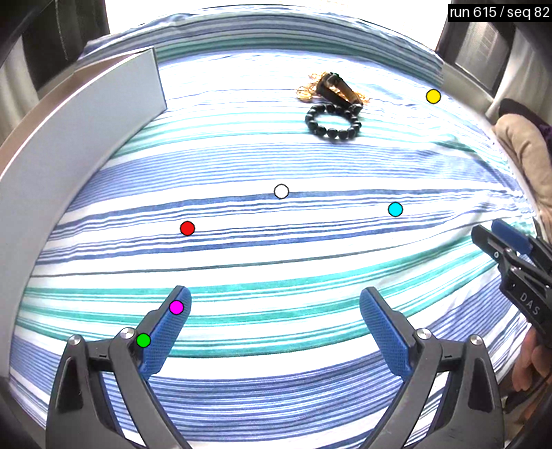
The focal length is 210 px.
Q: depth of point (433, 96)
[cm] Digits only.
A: 37.8
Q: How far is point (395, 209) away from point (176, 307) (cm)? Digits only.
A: 18.8
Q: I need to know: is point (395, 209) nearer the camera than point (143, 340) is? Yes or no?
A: No.
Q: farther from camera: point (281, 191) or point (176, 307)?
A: point (281, 191)
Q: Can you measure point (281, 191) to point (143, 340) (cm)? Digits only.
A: 14.5
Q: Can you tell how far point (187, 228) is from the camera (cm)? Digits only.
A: 15.3
